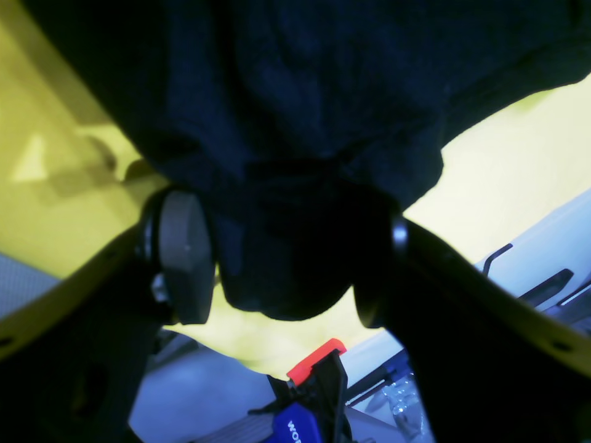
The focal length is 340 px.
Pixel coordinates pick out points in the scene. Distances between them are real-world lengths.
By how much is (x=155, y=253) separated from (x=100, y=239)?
0.196 feet

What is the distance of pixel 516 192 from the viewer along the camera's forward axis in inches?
9.71

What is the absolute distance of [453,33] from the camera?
112 millimetres

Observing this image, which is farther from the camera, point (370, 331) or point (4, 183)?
point (370, 331)

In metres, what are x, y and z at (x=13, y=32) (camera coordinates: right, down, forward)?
(-0.068, -0.045, 0.077)

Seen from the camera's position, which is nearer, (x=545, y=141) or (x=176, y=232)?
(x=176, y=232)

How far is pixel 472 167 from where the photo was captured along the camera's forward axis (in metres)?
0.197

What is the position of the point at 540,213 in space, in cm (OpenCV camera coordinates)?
(20.9, -0.7, 29.8)

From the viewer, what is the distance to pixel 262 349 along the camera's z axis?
235mm

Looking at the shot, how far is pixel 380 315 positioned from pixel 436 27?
9.1 centimetres

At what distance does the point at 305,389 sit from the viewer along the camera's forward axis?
0.940ft

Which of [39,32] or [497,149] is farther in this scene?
[497,149]

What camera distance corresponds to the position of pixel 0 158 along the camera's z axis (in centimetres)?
9.2

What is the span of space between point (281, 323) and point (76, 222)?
5.67 inches

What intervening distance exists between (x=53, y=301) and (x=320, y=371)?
257mm

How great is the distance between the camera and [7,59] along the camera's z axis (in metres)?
0.079

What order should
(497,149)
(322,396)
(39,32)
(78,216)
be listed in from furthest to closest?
(322,396) → (497,149) → (78,216) → (39,32)

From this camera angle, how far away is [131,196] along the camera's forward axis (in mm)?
119

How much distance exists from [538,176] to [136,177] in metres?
0.263

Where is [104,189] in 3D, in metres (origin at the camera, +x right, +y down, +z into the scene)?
(-0.066, -0.011, 0.113)

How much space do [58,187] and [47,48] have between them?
0.043m

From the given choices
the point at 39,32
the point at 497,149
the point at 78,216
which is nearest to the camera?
the point at 39,32

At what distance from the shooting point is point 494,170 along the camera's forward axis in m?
0.210
